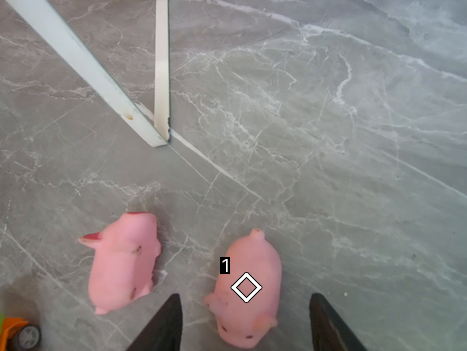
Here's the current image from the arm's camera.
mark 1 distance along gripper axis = 0.5 cm
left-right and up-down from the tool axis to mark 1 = right 0.2 cm and up 0.3 cm
